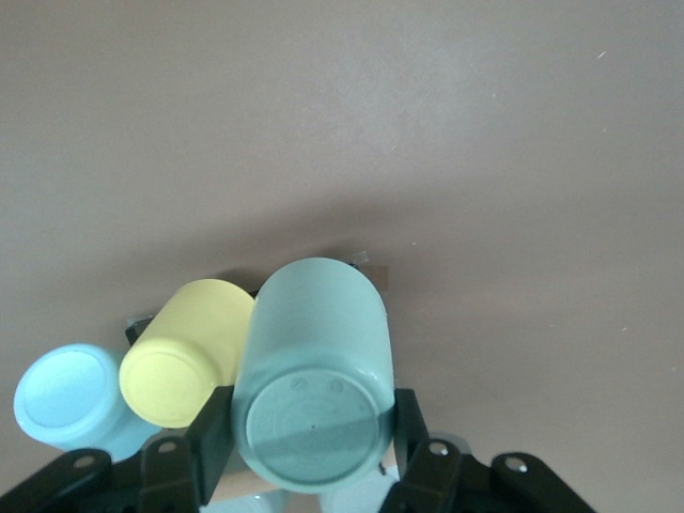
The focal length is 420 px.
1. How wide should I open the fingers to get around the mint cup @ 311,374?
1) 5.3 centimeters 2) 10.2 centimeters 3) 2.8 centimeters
1)
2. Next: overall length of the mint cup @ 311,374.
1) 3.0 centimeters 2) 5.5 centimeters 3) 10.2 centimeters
3)
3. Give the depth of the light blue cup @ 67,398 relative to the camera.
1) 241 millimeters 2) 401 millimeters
1)
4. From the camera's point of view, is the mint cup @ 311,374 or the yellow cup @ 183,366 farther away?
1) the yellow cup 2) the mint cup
1)
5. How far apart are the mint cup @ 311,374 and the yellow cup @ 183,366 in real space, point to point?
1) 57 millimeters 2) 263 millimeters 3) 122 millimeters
3)
